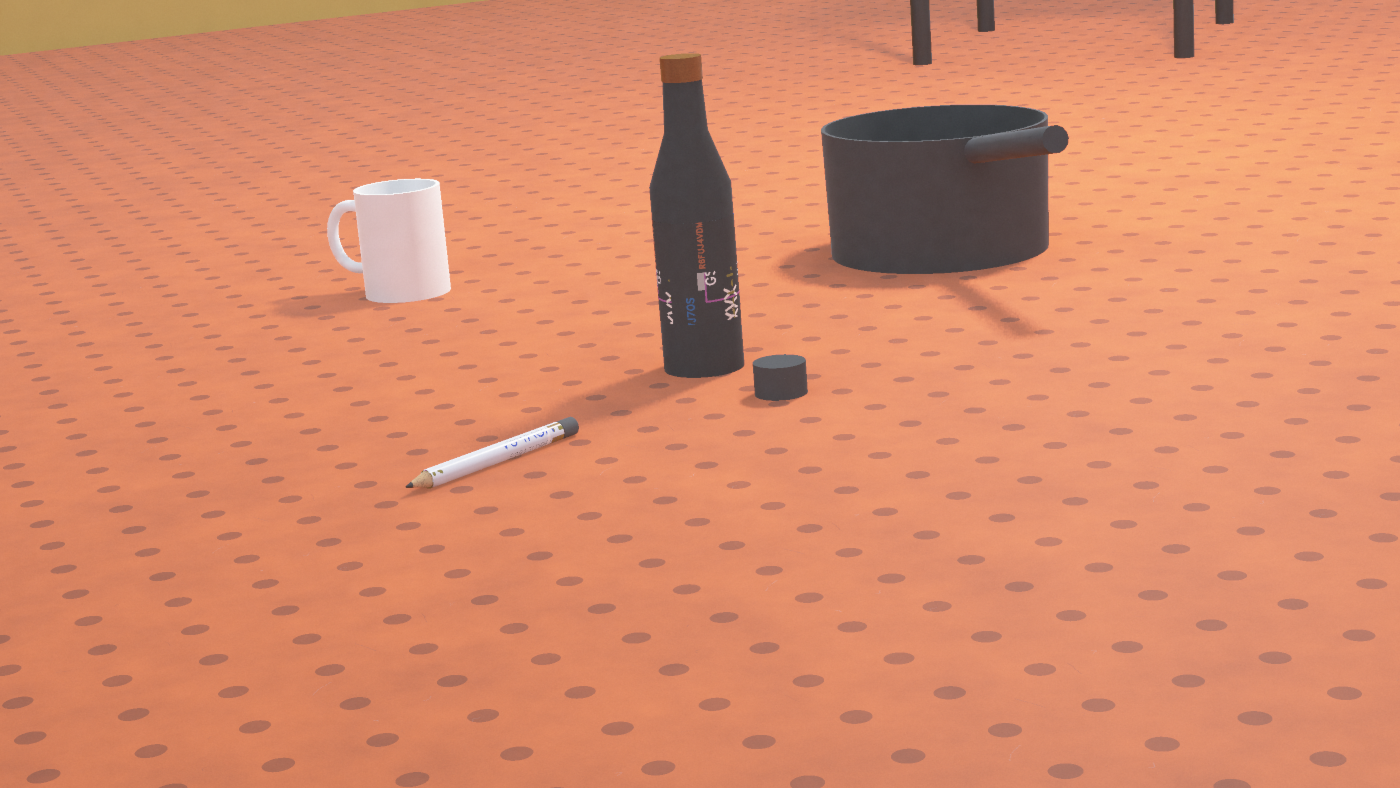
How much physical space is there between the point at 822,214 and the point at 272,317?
0.568 meters

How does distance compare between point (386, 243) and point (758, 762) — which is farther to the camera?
point (386, 243)

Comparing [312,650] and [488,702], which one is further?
[312,650]

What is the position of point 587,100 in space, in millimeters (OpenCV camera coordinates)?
(-160, -417, 3088)

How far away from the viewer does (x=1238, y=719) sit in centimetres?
96.4

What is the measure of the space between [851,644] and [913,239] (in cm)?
82.3

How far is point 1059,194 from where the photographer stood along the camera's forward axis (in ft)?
7.080

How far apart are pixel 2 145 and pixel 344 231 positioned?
1064mm

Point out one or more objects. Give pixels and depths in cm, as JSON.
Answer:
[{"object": "cylinder", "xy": [780, 377], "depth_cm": 151.2}, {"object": "pot", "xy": [939, 187], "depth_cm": 183.8}]

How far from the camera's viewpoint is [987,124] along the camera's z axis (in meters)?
2.001

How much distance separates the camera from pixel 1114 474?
4.283 feet

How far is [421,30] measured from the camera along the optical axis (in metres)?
4.248

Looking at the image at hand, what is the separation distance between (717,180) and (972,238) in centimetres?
36.5

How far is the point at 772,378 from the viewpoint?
4.964 ft

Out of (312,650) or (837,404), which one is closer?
(312,650)

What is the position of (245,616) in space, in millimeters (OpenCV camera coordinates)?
(-248, 121, 1184)

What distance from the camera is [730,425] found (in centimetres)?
146.7

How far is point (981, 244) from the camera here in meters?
1.856
